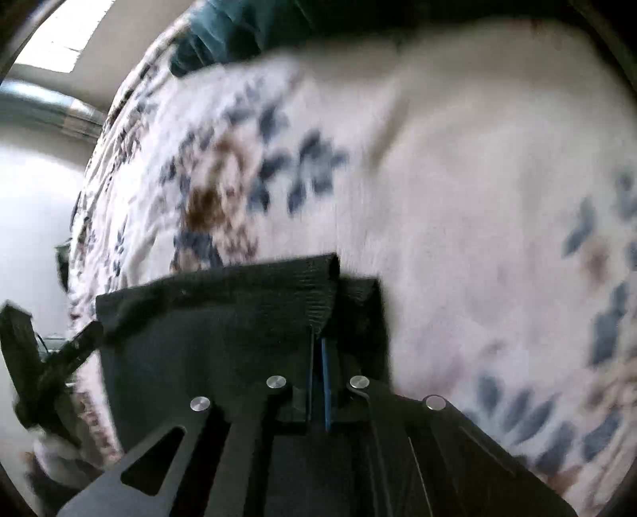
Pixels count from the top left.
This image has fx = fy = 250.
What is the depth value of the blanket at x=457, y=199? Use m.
Estimated at 0.120 m.
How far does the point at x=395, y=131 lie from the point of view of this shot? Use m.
0.138 m from the camera.
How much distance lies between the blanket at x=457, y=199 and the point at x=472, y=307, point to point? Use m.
Around 0.061 m.
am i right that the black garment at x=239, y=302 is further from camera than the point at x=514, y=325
Yes
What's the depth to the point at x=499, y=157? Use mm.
It's roughly 109 mm from the lens.
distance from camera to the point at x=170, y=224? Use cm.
Its depth is about 23.8 cm.
